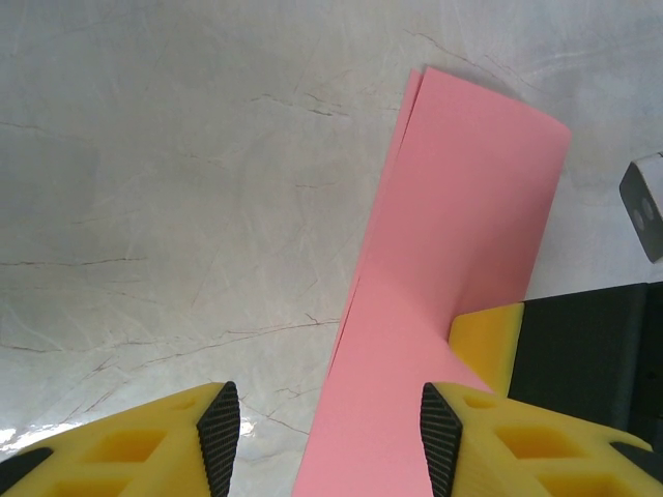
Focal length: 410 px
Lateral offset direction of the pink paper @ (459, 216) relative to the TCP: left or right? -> right
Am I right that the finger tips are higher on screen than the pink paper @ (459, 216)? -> no
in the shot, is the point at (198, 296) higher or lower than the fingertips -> higher
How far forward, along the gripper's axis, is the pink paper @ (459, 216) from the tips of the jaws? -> approx. 12.0cm
